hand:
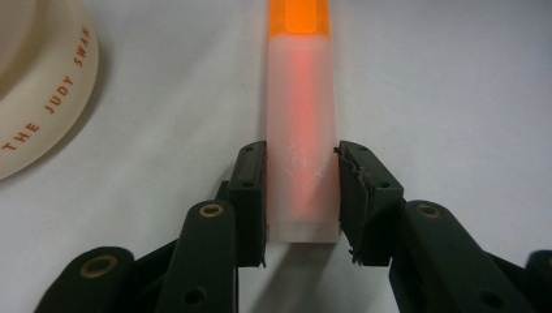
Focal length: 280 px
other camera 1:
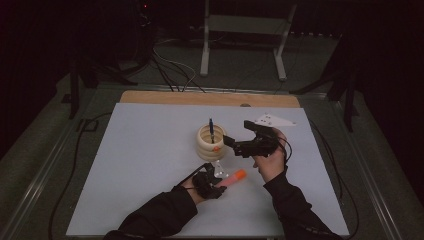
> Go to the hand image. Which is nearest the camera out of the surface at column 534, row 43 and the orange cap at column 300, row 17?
The orange cap at column 300, row 17
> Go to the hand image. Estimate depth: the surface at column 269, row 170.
3.4 in
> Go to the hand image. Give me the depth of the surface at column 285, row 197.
3.2 in
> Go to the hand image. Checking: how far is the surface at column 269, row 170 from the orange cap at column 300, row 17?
2.2 in
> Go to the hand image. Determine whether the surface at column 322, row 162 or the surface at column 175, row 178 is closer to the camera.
The surface at column 322, row 162
